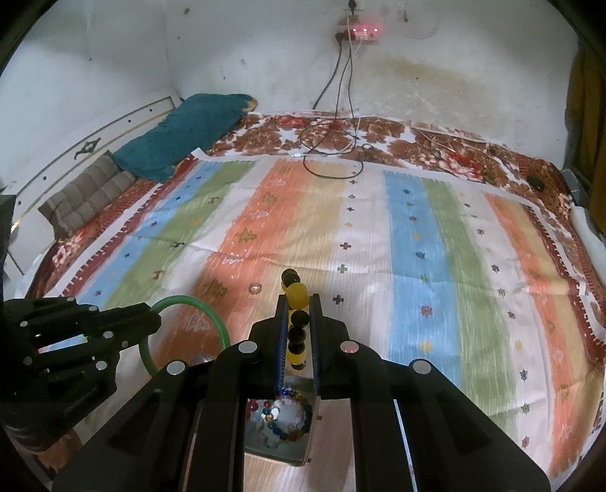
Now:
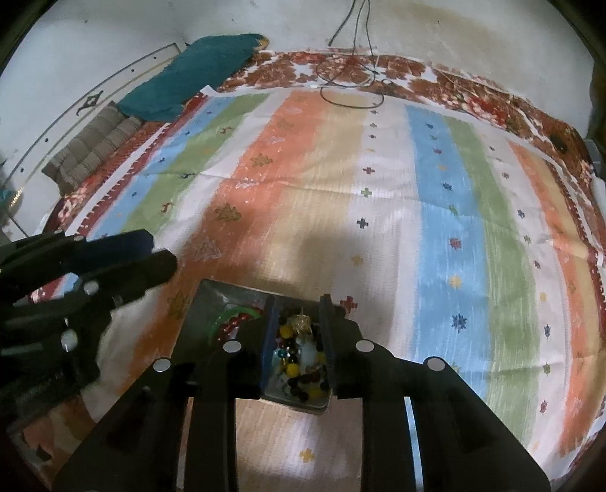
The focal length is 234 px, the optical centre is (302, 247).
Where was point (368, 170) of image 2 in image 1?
[345, 246]
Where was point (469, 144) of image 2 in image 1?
[444, 206]
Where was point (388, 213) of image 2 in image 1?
[362, 288]
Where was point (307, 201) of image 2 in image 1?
hidden
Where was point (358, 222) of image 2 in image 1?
[334, 299]
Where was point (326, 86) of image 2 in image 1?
[309, 155]
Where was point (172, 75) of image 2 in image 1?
[166, 134]
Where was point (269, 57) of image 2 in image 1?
[257, 120]
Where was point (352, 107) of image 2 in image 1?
[333, 178]
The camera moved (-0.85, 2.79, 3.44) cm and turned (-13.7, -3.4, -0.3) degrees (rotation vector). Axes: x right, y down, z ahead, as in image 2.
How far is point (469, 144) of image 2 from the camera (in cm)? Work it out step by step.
Same point in image 1: (444, 206)
Lens distortion: too large to triangulate
Depth by eye ≈ 40.3 cm
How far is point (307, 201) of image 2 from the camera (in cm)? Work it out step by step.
Same point in image 1: hidden, so can't triangulate
Depth by eye ≈ 33.3 cm
